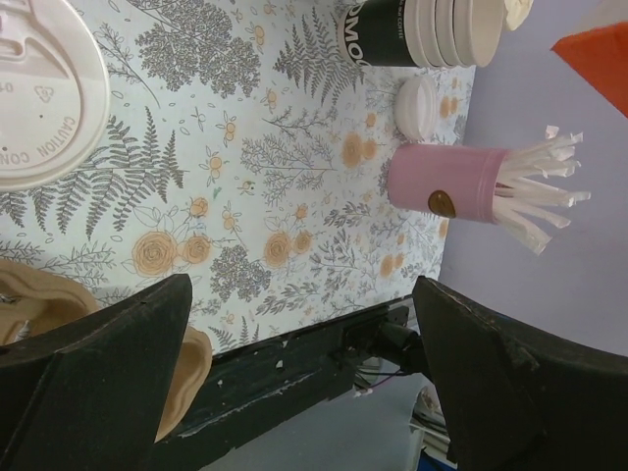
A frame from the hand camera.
If this photo were cropped to just its left half, would most of the cup survive the crop? no
From the point of view of a person staring straight into this camera, is the white lid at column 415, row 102 toward their left or right? left
A hand reaching in from which edge of the photo is less likely to knock the white lid, left or right? left
To centre the cup by extending the frame, which side should I extend, right or left? right
Taking image rows numbered from the bottom, is the row of the cup minus the row of the white lid negative or positive? negative
